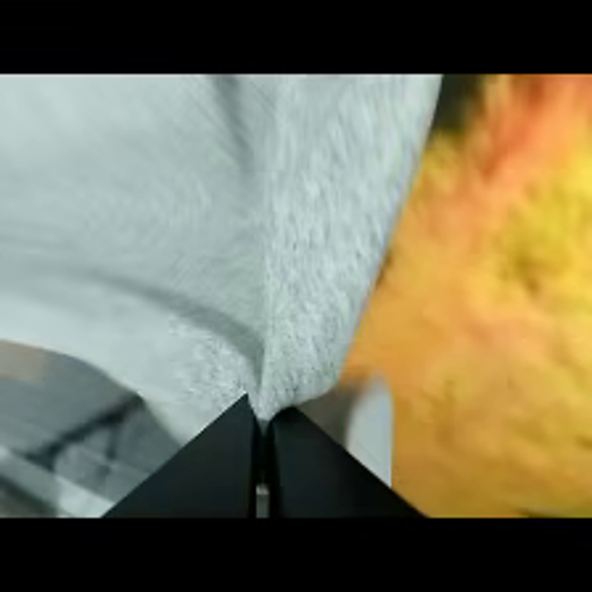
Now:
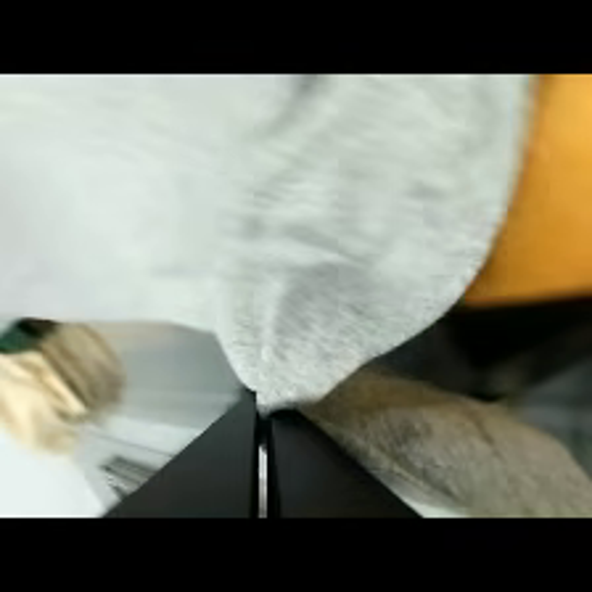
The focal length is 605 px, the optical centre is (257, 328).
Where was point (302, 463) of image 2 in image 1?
on the gripper
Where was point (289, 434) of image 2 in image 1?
on the gripper
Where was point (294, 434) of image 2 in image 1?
on the gripper
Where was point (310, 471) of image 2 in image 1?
on the gripper
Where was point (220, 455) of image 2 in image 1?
on the gripper
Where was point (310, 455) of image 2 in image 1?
on the gripper
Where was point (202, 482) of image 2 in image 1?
on the gripper
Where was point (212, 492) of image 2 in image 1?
on the gripper
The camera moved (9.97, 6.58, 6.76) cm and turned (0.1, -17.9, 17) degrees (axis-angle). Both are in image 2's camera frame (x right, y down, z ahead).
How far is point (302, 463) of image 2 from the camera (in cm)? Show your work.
Match in image 1: it moves with the camera, so can't triangulate
Estimated depth ≈ 14.4 cm
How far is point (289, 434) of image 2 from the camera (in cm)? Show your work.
Match in image 1: it moves with the camera, so can't triangulate
Estimated depth ≈ 16.1 cm
